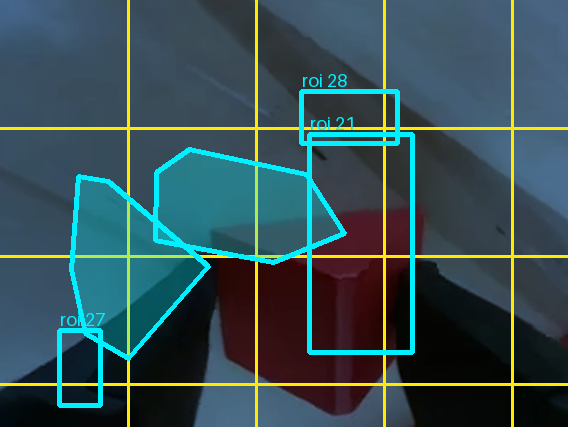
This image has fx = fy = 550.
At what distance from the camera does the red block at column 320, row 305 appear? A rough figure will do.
9 cm
